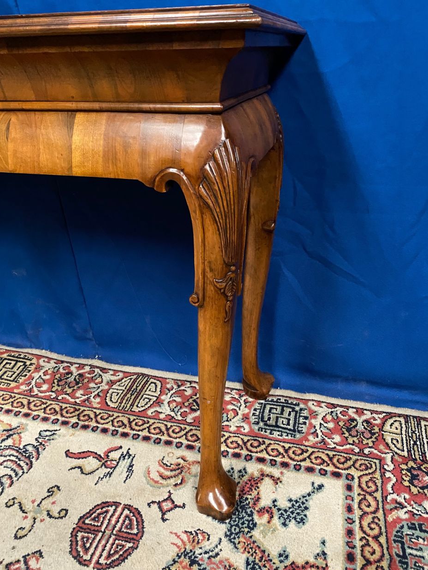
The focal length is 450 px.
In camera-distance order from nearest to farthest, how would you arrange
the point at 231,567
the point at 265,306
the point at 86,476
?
the point at 231,567
the point at 86,476
the point at 265,306

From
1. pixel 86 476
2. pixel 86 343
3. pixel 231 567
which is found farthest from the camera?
pixel 86 343

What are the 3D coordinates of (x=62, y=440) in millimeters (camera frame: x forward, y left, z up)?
(1014, 340, -350)

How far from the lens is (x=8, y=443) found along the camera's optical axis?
1013 millimetres

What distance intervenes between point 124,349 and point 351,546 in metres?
0.74

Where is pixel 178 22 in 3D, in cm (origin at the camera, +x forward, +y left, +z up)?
(48, 4, 29)

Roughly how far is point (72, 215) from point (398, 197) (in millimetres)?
760

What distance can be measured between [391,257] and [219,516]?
62 centimetres

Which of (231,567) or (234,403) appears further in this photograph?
(234,403)

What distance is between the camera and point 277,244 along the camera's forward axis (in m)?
1.02

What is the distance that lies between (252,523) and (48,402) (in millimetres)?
591

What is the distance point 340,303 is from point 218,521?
1.72ft

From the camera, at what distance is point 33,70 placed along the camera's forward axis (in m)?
0.60

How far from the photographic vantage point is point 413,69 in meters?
0.81

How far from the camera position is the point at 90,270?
1.18 m

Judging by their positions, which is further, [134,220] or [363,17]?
[134,220]

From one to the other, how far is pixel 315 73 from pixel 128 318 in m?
0.74

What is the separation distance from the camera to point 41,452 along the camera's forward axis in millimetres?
984

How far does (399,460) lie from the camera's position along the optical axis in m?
0.94

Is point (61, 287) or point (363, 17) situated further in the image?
point (61, 287)

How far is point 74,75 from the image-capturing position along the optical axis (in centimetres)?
59

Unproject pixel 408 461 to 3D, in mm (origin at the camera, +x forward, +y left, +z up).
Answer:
(938, -401, -363)

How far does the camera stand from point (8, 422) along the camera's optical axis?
3.53ft
